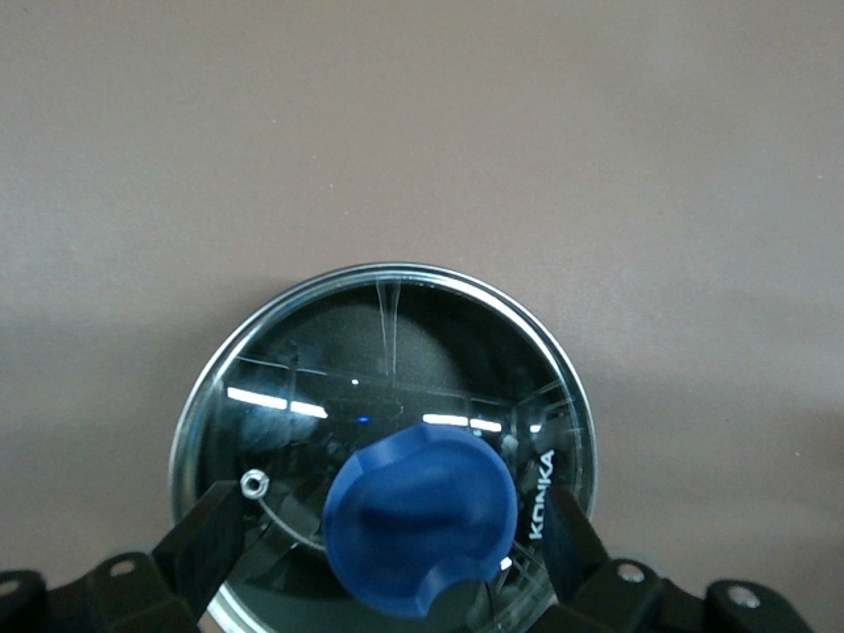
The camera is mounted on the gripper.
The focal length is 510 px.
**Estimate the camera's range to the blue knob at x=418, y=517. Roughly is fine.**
About 6 inches from the camera.

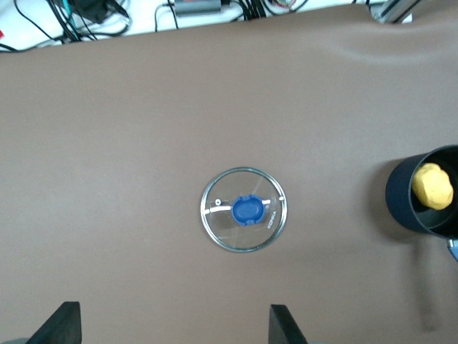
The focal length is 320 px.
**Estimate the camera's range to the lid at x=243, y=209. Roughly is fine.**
About 24 inches from the camera.

